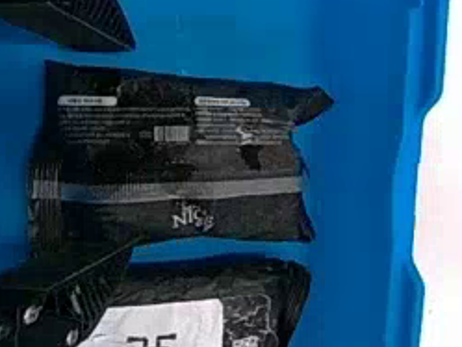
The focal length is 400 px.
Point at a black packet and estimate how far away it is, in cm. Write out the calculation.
Position in the image: (167, 162)
Edge pixels: (33, 155), (299, 182)
Span in pixels = √((299 - 33)² + (182 - 155)²) = 267 px
Physical span ≈ 12.6 cm
Distance from the camera = focal length · physical span / span in pixels = 400 · 12.6 / 267 = 18.9 cm
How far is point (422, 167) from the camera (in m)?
0.29
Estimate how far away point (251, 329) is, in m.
0.20
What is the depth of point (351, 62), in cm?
20.9
